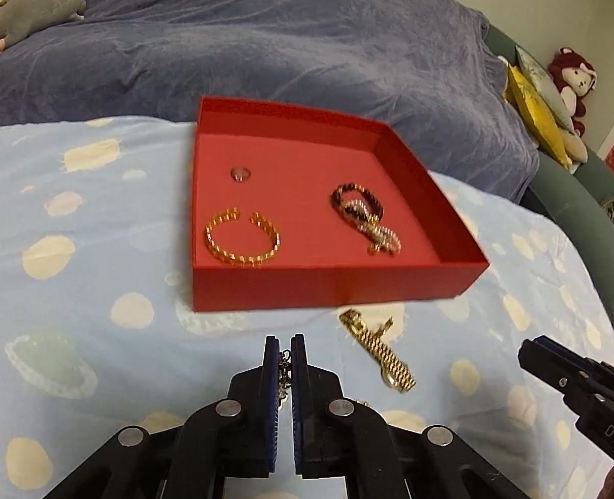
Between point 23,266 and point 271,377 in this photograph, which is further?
point 23,266

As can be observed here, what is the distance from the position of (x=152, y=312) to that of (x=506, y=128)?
4.283 ft

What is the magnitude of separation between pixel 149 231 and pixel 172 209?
0.106ft

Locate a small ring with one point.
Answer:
[241, 174]

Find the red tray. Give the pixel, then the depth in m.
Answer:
[337,288], 0.210 m

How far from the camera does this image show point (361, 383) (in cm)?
19.7

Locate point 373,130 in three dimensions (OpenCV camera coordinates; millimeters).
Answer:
(90, -158, 393)

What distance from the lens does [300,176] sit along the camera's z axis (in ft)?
1.086

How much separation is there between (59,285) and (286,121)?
29.8 cm

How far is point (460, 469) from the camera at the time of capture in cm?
5.4

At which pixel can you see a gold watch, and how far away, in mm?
(380, 354), 211 mm

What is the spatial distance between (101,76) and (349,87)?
639 millimetres

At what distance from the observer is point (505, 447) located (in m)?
0.185

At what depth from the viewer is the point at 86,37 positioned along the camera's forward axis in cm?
55.2

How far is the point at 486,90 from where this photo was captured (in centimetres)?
108.6

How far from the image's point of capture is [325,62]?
2.451 ft

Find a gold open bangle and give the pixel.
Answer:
(241,243)

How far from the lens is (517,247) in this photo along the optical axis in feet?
1.312

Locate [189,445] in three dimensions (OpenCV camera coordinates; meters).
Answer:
(-0.027, 0.045, 0.059)

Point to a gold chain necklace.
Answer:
[283,375]

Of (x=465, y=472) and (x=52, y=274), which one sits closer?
(x=465, y=472)

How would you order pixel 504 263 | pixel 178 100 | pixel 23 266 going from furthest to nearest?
1. pixel 178 100
2. pixel 504 263
3. pixel 23 266
